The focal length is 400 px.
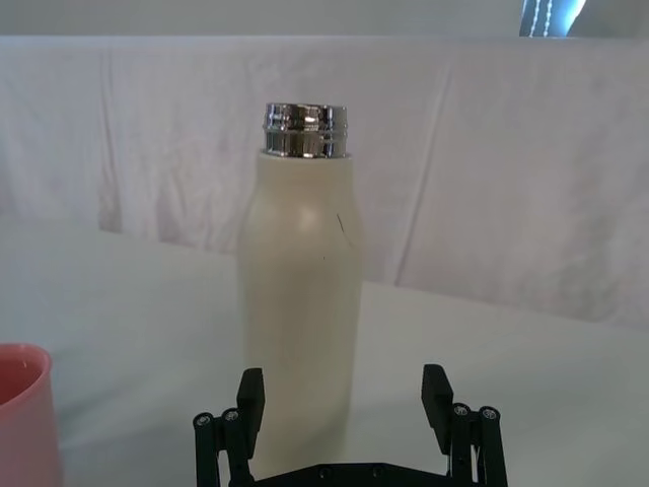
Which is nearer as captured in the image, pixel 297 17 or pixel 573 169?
pixel 573 169

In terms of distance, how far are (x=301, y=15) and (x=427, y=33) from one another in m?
0.22

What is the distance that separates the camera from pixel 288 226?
0.546 ft

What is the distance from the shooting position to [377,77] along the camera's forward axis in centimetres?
50.8

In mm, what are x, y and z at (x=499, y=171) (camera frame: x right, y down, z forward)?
(213, -97, 495)

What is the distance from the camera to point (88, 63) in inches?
25.68

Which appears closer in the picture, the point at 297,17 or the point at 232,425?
the point at 232,425

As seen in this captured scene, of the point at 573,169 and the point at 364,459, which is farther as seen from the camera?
the point at 573,169

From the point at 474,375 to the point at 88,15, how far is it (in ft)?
3.32

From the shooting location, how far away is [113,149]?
2.269ft

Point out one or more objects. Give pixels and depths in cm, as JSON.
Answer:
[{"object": "thermos", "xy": [302, 304], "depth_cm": 17.6}]

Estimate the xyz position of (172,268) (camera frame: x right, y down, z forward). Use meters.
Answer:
(-0.216, 0.026, 0.555)

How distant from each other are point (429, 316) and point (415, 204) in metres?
0.16

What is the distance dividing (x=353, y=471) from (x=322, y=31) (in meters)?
0.74

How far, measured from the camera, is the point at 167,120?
0.64 meters

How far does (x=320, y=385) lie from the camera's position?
19.6 centimetres

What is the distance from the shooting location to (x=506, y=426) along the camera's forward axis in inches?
11.93

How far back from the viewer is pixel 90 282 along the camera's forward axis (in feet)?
1.65
